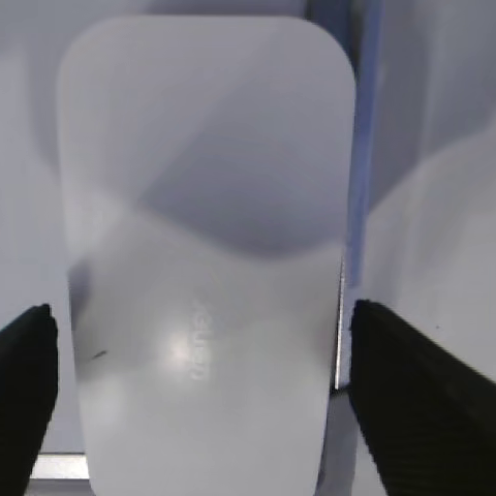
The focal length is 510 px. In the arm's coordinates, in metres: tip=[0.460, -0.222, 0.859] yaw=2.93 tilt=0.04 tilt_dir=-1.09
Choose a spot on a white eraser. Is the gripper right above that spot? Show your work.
White eraser: pixel (205, 239)
Where the gripper would land: (201, 335)
Error right in the image ~ 0.001 m
Error up in the image ~ 0.025 m
Image right, in the arm's axes = (cos(yaw), sin(yaw)) = (cos(2.93), sin(2.93)) = (-0.978, 0.210)
Image up, in the arm's axes = (-sin(yaw), cos(yaw)) = (-0.210, -0.978)
Move = error right * image right + error up * image up = 0.001 * (-0.978, 0.210) + 0.025 * (-0.210, -0.978) = (-0.006, -0.024) m
Target = tip + move = (0.460, -0.222) + (-0.006, -0.024) = (0.454, -0.246) m
Distance to move = sqrt((-0.006)**2 + (-0.024)**2) = 0.025 m
Lined up (within 0.02 m)? 0.025 >= 0.02, so no
